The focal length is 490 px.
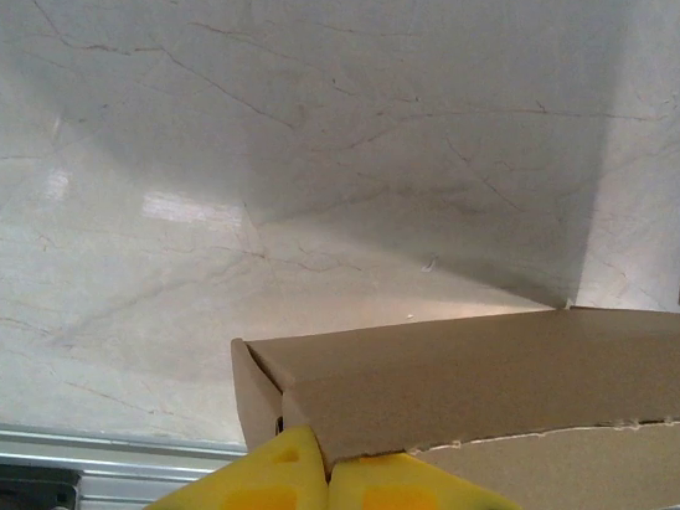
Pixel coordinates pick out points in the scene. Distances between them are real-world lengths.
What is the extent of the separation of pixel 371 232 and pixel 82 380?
0.185 metres

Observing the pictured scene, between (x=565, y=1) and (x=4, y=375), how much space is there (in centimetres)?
33.0

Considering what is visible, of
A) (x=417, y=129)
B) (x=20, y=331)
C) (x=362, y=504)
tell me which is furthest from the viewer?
(x=20, y=331)

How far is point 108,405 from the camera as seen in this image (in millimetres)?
285

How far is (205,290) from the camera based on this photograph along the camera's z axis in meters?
0.251

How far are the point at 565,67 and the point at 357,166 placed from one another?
0.324 ft

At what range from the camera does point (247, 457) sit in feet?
0.252

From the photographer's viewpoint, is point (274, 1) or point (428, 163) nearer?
point (274, 1)

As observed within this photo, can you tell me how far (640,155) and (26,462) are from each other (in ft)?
1.326

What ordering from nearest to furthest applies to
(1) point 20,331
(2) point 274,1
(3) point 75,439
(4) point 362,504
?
(4) point 362,504 → (2) point 274,1 → (1) point 20,331 → (3) point 75,439

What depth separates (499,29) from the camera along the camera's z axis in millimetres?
203

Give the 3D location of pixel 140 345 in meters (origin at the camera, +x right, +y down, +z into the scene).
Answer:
(-0.110, 0.050, 0.263)

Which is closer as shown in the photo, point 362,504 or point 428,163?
point 362,504

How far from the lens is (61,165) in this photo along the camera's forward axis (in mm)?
204

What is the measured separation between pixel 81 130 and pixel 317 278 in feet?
0.420

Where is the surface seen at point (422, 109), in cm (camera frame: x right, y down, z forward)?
(3.6, -6.3, 21.6)

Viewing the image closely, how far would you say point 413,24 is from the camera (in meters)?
0.197

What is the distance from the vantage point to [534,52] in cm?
21.0

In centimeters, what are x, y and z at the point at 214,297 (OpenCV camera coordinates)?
(-6.6, 2.2, 25.3)

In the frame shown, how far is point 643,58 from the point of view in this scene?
21.9 cm

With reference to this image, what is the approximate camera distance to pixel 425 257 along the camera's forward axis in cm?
26.0

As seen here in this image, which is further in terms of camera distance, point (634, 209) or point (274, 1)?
point (634, 209)

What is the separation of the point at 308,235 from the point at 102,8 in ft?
0.411
